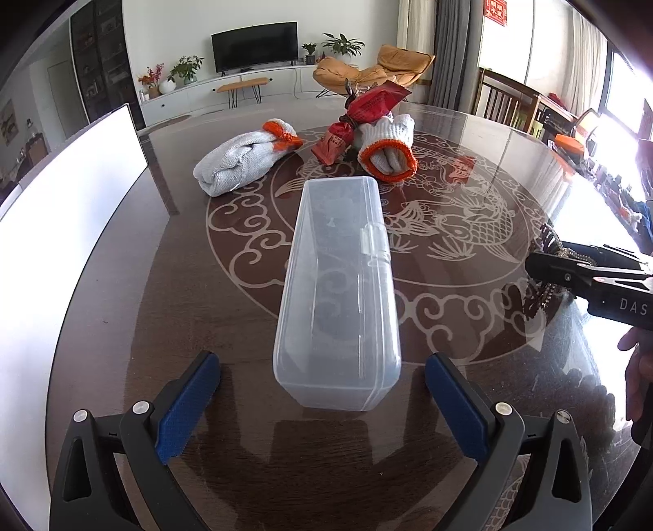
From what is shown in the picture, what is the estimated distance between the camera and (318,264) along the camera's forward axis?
0.078 m

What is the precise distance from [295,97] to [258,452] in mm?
2815

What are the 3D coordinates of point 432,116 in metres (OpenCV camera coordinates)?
(0.216, -0.322, 0.369)

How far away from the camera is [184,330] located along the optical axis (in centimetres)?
12.4

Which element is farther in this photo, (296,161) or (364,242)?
(296,161)

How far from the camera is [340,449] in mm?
91

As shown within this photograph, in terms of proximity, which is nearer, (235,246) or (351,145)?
(235,246)

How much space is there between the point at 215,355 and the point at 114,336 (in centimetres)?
8.4

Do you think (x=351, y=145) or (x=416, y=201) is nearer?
(x=416, y=201)

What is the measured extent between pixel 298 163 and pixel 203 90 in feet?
8.940

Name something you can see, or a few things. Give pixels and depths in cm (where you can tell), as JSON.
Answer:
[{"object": "red snack packet", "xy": [367, 112], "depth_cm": 19.9}, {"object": "white board", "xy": [65, 196]}, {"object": "clear plastic lidded box", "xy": [341, 282]}]

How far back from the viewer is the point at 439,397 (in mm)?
90

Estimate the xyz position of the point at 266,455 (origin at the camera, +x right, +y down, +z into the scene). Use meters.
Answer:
(-0.023, 0.075, 0.089)

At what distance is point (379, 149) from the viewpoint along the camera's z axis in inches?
7.18

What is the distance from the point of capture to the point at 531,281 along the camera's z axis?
14.2 cm

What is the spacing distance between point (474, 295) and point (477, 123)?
51.2 cm

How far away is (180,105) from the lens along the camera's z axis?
186.7 cm

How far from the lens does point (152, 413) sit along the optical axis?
60 millimetres
